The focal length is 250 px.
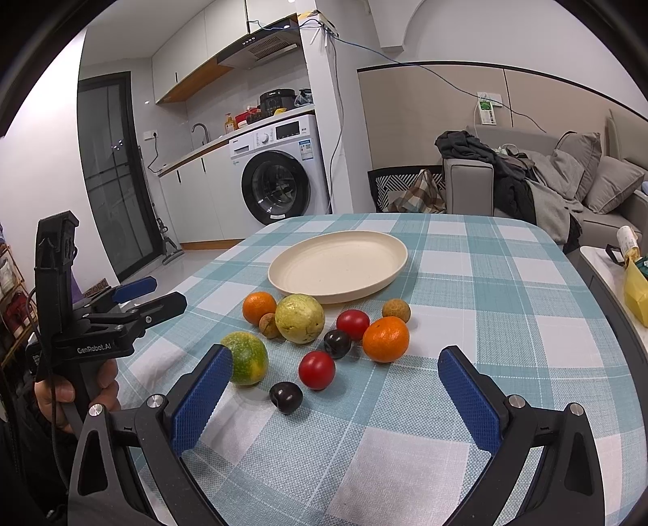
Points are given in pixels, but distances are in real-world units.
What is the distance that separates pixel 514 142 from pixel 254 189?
68.83 inches

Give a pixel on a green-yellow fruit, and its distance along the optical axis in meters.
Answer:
(247, 363), 0.179 meters

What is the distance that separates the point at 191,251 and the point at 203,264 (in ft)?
1.91

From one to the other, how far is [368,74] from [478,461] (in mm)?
2001

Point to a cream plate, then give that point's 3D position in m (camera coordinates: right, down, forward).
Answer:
(338,263), at (0.004, -0.025, 0.374)

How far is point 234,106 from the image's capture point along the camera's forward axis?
5.830 ft

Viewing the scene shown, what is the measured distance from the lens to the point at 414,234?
0.45m

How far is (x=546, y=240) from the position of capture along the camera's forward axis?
1.114ft

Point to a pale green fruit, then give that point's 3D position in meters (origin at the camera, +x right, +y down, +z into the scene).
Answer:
[299, 318], at (-0.032, 0.034, 0.215)

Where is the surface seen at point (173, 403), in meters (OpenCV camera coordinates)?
(-0.053, 0.040, 0.061)

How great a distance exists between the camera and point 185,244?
2.26 m

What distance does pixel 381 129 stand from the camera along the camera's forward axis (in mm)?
1528

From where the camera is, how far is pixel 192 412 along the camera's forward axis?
2.59 inches

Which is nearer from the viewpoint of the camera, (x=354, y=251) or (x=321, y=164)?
(x=354, y=251)

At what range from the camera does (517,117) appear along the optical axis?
3.534 feet

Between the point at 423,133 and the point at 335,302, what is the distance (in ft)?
5.52

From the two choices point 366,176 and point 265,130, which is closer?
point 265,130

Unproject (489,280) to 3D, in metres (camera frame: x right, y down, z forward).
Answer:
(0.197, 0.001, 0.276)

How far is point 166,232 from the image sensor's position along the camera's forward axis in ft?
6.99

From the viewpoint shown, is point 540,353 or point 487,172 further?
point 487,172
